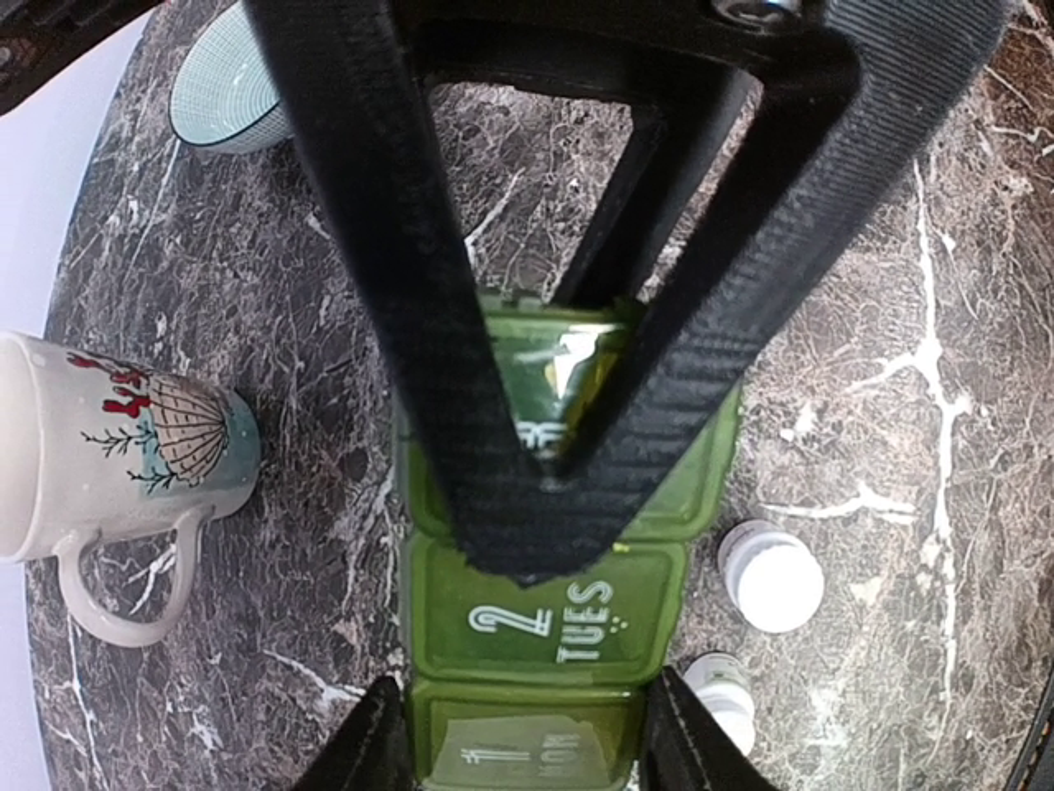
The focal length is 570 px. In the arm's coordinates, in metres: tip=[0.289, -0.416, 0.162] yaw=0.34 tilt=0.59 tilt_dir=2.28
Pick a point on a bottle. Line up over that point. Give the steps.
Bottle: pixel (774, 577)
Where the gripper would land: (526, 697)
Error right in the picture ~ 0.061 m
Error up in the picture ~ 0.004 m
Picture right, in the arm's axes = (cos(yaw), sin(yaw)) = (cos(0.34), sin(0.34)) = (0.943, 0.333)
Picture up, in the arm's axes = (-sin(yaw), cos(yaw)) = (-0.333, 0.943)
Move = error right * picture right + error up * picture up = 0.061 * (0.943, 0.333) + 0.004 * (-0.333, 0.943) = (0.056, 0.024) m
Goal = tip + move = (0.289, -0.416) + (0.056, 0.024) = (0.345, -0.392) m
Distance to move = sqrt(0.056**2 + 0.024**2) = 0.061 m
Lined up already (within 0.02 m)? 0.061 >= 0.02, so no
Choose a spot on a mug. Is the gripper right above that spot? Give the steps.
Mug: pixel (119, 452)
Where the gripper would land: (526, 697)
Error right in the picture ~ -0.169 m
Error up in the picture ~ 0.046 m
Picture right, in the arm's axes = (cos(yaw), sin(yaw)) = (cos(0.34), sin(0.34)) = (0.943, 0.333)
Picture up, in the arm's axes = (-sin(yaw), cos(yaw)) = (-0.333, 0.943)
Move = error right * picture right + error up * picture up = -0.169 * (0.943, 0.333) + 0.046 * (-0.333, 0.943) = (-0.175, -0.013) m
Goal = tip + move = (0.289, -0.416) + (-0.175, -0.013) = (0.114, -0.429) m
Distance to move = sqrt((-0.175)**2 + (-0.013)**2) = 0.175 m
Lined up (within 0.02 m)? 0.175 >= 0.02, so no
